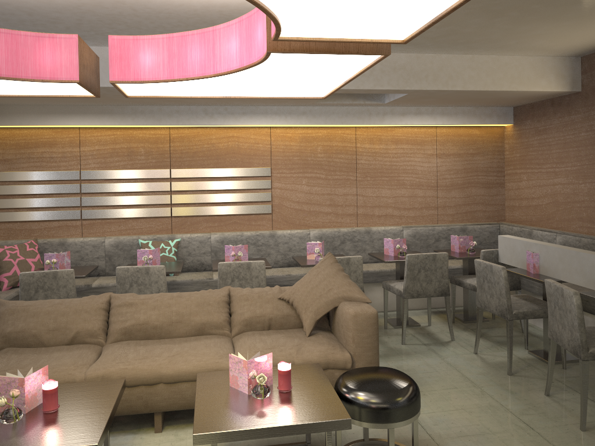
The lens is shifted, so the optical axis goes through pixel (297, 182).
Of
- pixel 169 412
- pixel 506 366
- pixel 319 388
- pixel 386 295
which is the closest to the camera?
pixel 319 388

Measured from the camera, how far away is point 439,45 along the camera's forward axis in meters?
4.28

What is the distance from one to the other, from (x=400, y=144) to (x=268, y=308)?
308 centimetres

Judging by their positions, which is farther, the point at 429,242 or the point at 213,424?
the point at 429,242

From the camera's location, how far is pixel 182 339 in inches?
130

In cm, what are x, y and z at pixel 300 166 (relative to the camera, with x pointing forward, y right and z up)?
(568, 4, 18)

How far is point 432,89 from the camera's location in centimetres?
457

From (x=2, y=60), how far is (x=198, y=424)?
180 centimetres

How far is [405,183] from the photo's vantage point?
589 cm

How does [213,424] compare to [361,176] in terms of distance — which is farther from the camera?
[361,176]

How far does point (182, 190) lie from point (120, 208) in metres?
0.66

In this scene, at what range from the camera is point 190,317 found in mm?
3354

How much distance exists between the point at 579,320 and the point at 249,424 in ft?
6.34

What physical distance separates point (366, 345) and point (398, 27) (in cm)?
204

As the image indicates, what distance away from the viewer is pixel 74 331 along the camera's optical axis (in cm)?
322

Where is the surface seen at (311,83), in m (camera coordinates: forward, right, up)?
(2.60, 0.07, 0.50)

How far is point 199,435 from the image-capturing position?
206 cm

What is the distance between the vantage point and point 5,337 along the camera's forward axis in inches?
124

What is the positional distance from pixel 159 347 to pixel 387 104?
3.48 metres

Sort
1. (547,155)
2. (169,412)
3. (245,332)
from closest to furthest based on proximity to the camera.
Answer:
(169,412)
(245,332)
(547,155)

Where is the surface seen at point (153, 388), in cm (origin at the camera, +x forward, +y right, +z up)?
(286, -80, -114)

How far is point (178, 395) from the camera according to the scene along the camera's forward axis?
9.44 ft

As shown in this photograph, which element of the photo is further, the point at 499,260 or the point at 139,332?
the point at 499,260
